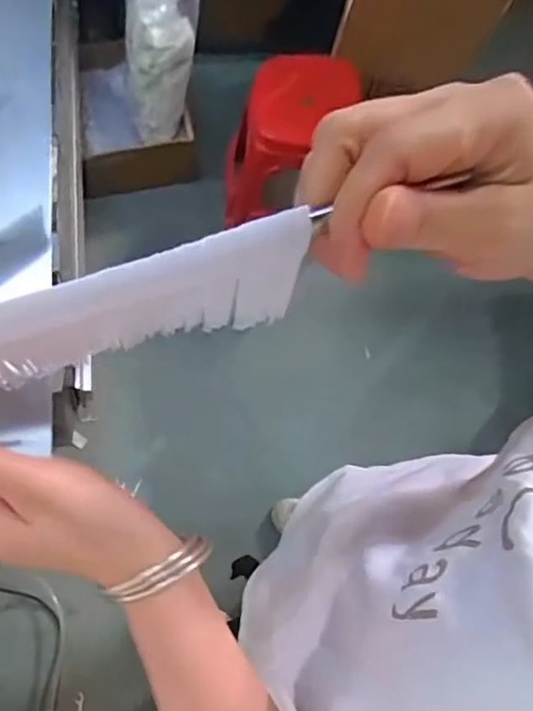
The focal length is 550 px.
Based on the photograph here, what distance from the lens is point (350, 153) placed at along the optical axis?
24.3 cm

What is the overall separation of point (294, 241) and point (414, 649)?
6.86 inches

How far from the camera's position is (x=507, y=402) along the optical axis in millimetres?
1364

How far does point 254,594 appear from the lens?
0.472 m

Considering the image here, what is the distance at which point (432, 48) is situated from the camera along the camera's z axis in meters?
1.564

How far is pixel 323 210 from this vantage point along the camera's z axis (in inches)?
9.72

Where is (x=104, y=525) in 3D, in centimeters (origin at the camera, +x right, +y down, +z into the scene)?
(-7.3, 7.7, 22.7)

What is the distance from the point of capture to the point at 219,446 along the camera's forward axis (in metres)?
1.358

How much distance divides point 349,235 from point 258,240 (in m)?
0.034

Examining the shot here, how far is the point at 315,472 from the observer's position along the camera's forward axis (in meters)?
1.390

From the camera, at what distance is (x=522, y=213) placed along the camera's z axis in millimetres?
245

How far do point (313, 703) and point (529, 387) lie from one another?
1.180m

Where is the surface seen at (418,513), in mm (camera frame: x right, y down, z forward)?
(96, 112, 384)

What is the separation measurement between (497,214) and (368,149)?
52 millimetres

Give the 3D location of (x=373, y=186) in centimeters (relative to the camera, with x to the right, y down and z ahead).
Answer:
(3.2, -5.2, 23.0)

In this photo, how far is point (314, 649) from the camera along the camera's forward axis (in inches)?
12.52
